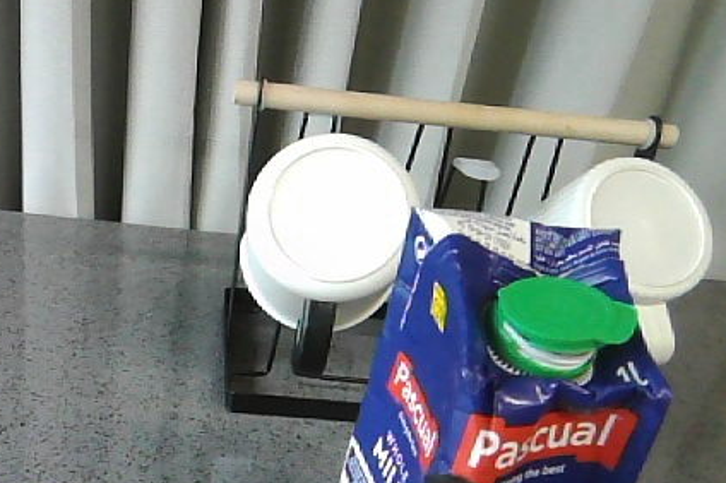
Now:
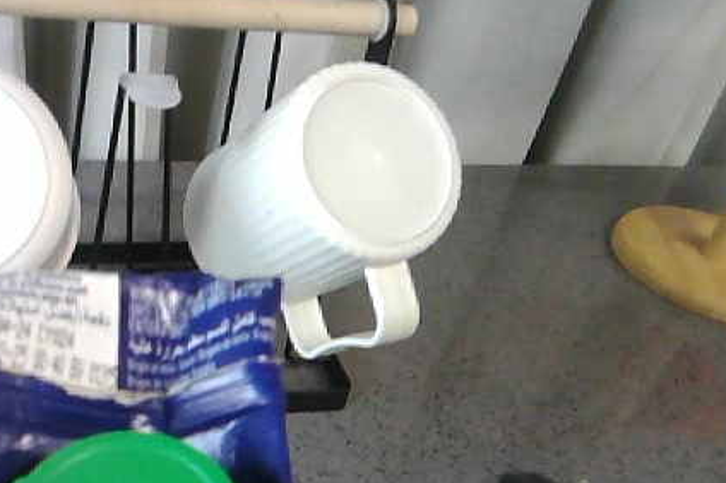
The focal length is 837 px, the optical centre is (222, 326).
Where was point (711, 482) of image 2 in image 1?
out of view
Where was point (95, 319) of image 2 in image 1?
[518, 239]
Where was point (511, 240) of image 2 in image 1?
out of view
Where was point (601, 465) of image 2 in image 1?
out of view
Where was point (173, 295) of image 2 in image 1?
[556, 236]
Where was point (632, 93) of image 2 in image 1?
out of view
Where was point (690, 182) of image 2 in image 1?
out of view
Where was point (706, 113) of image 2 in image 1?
out of view
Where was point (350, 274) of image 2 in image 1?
hidden
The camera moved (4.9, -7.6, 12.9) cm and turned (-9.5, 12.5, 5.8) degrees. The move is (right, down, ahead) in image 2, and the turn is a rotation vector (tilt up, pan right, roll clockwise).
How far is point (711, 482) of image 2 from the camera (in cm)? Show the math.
Same point in image 1: out of view, so can't triangulate
Depth ~ 41.7 cm
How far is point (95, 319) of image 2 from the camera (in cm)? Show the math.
Same point in image 1: (518, 239)
Lens distortion: small
With the camera's turn undone = (518, 239) rotated by (9.5, -12.5, -5.8) degrees = (314, 82)
Disparity in y = 82 - 319 = -237 px
Pixels from centre = 82 - 326 = -244 px
Depth = (focal length * move down - pixels from centre * move ahead) / disparity = (837 * (-7.6) - (-244) * 12.9) / (-237) = (-6361.2 - (-3147.6)) / (-237) = -3213.6 / (-237) = 13.6 cm
